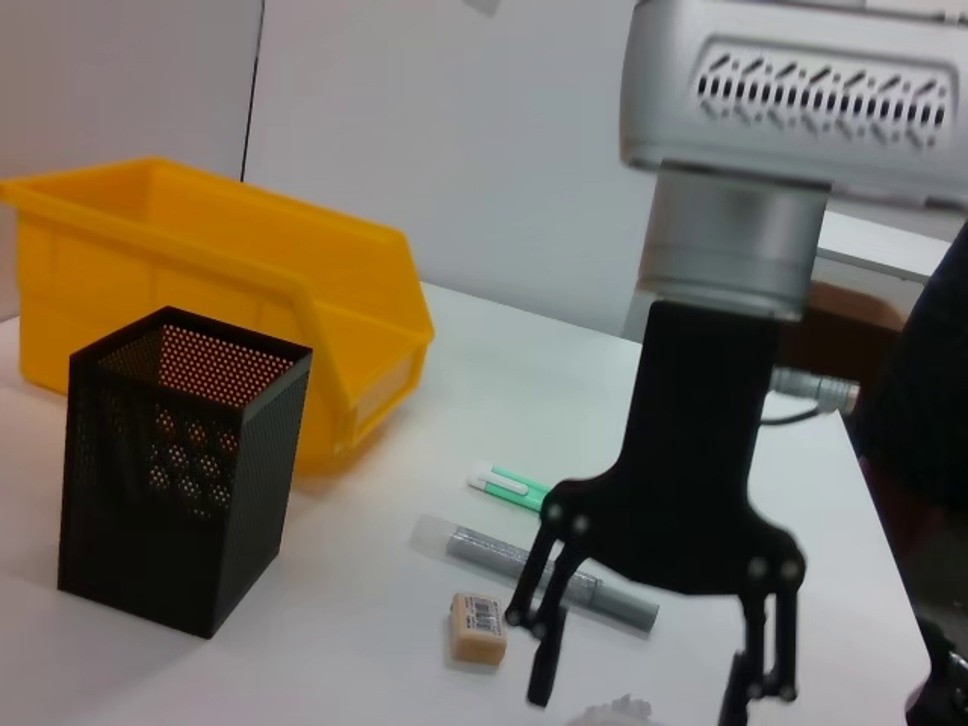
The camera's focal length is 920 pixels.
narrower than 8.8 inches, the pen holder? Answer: yes
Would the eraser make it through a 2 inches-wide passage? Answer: yes
